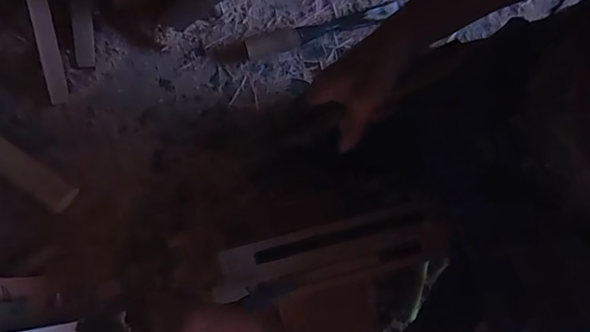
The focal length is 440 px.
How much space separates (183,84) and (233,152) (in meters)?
0.162

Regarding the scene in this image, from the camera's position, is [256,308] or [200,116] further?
[200,116]

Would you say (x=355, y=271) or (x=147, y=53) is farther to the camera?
(x=147, y=53)

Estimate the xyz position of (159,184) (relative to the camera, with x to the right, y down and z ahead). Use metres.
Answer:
(-0.223, 0.030, 0.729)

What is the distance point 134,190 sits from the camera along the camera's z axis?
0.726 meters

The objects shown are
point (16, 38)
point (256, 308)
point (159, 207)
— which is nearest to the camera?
point (256, 308)

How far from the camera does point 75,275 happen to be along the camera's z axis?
68.0cm

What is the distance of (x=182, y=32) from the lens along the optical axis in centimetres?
78.7

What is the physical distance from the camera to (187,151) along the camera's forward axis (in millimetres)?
736

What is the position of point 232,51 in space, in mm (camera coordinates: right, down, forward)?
(-112, -204, 789)

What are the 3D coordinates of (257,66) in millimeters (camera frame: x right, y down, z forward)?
(-66, -177, 781)

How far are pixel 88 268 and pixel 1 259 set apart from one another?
5.50 inches

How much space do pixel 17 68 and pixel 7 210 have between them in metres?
0.274

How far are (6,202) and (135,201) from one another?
0.643ft

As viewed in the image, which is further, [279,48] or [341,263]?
[279,48]

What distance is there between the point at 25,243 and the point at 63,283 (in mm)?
93

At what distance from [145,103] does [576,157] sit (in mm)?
652

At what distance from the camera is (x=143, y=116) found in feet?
2.514

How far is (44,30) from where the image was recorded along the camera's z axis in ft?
2.552

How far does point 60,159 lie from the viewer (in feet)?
2.398

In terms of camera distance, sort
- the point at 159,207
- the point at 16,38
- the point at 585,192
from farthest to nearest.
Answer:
the point at 16,38 → the point at 159,207 → the point at 585,192

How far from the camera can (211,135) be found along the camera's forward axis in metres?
0.747

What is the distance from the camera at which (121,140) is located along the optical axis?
747 millimetres
